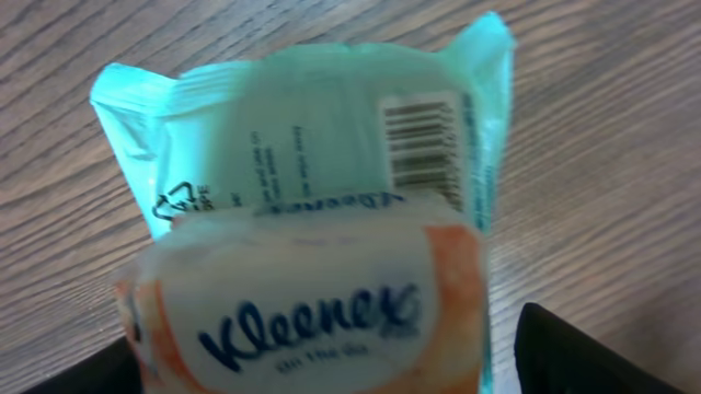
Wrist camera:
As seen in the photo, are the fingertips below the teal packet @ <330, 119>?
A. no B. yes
B. yes

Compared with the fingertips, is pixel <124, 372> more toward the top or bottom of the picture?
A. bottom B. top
A. bottom

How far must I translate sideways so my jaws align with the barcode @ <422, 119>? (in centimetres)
right 1.4 centimetres

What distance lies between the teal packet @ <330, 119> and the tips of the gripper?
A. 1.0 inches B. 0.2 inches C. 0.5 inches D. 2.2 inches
D. 2.2 inches

